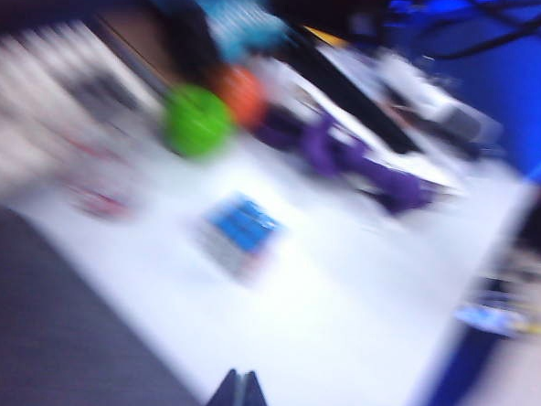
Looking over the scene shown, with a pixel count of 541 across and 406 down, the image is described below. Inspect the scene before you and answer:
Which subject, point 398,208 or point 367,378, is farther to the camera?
point 398,208

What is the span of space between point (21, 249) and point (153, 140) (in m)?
0.205

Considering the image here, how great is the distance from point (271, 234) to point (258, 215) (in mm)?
25

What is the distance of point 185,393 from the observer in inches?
13.32

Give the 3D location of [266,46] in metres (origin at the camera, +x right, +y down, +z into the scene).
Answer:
(-0.006, -0.245, 0.655)

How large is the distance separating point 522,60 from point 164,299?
2.071 feet

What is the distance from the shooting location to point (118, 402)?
0.319 m

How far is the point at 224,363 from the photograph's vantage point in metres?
0.382

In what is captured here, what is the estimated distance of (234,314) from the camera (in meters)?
0.414

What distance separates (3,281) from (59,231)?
0.075 metres

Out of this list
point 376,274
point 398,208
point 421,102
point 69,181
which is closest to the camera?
point 69,181

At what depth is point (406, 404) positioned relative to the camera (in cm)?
41.0

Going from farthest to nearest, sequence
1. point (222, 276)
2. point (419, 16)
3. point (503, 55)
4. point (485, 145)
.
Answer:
point (485, 145), point (503, 55), point (222, 276), point (419, 16)

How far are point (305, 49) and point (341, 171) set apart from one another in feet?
0.625

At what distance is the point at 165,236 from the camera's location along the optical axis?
44.2cm

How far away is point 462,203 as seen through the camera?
645 mm

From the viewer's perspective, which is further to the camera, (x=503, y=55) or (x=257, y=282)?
(x=503, y=55)

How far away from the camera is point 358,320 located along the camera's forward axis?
1.490 ft

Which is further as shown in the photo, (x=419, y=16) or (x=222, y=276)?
(x=222, y=276)

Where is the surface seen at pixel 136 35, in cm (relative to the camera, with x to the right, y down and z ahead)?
(-18.4, -23.0, 58.2)

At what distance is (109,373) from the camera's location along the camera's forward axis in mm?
330

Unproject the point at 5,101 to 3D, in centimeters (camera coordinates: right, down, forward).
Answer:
(-25.8, -9.9, 41.6)

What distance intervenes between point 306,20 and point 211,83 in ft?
0.872
